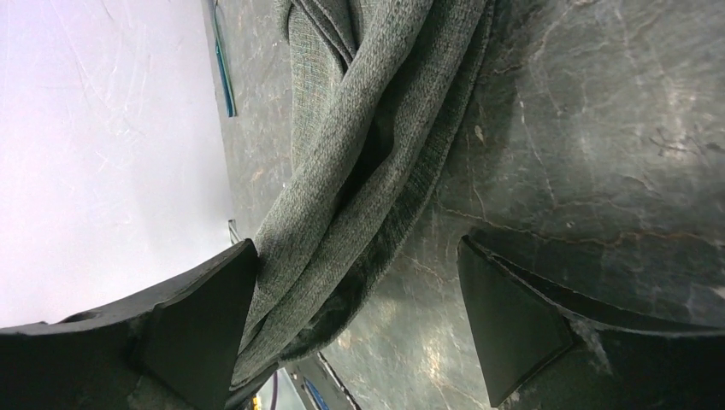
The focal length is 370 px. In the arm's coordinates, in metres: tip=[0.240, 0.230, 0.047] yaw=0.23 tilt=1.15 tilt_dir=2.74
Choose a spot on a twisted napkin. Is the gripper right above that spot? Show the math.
Twisted napkin: at (368, 128)
Where the gripper would land: (356, 247)
Error right in the picture ≈ 0.003 m
Error up in the picture ≈ 0.048 m
Picture right, in the arm's axes = (cos(yaw), sin(yaw)) = (cos(0.23), sin(0.23)) = (0.974, 0.228)
Picture up, in the arm's axes = (-sin(yaw), cos(yaw)) = (-0.228, 0.974)
Move = error right * picture right + error up * picture up = 0.003 * (0.974, 0.228) + 0.048 * (-0.228, 0.974) = (-0.008, 0.047) m
New position = tip + move = (0.240, 0.230) + (-0.008, 0.047) = (0.232, 0.277) m
Length of the move = sqrt((-0.008)^2 + 0.047^2) = 0.048 m
Lined up (within 0.02 m)? 0.048 >= 0.02, so no
